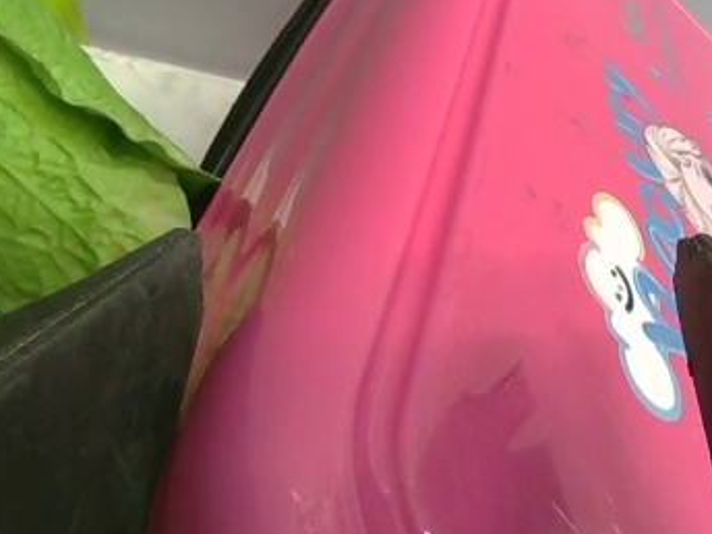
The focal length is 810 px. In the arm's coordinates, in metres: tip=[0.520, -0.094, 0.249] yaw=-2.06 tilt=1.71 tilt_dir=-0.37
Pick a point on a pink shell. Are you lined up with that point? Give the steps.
Pink shell: pixel (470, 270)
Going straight down, the gripper lands at: (417, 276)
Error right in the image ≈ 0.013 m
Error up in the image ≈ 0.009 m
Image right, in the arm's axes = (cos(yaw), sin(yaw)) = (cos(-2.06), sin(-2.06)) = (-0.470, -0.883)
Image up, in the arm's axes = (-sin(yaw), cos(yaw)) = (0.883, -0.470)
Move = error right · image right + error up · image up = 0.013 · (-0.470, -0.883) + 0.009 · (0.883, -0.470) = (0.002, -0.016) m
Target = tip + move = (0.520, -0.094) + (0.002, -0.016) = (0.522, -0.110) m
Length of the move = √(0.002² + (-0.016)²) = 0.016 m
Lined up (within 0.02 m)? 0.016 < 0.02, so yes
